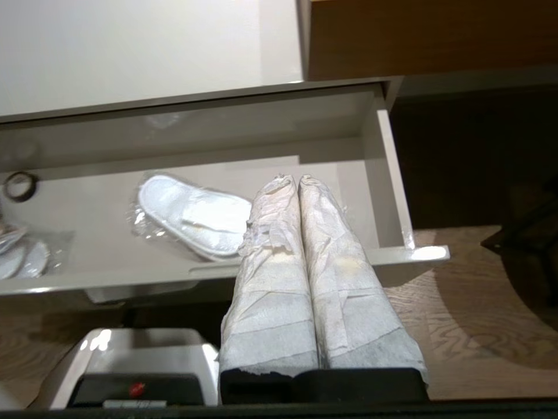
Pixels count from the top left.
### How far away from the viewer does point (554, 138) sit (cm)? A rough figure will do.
Around 124 cm.

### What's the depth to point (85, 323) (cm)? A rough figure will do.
Around 110 cm.

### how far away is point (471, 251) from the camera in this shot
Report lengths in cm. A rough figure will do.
Around 113 cm.

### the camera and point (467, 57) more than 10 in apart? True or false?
True.

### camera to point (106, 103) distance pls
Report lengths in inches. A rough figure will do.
Around 24 in.

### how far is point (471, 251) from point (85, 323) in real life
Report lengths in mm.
Around 1173 mm.

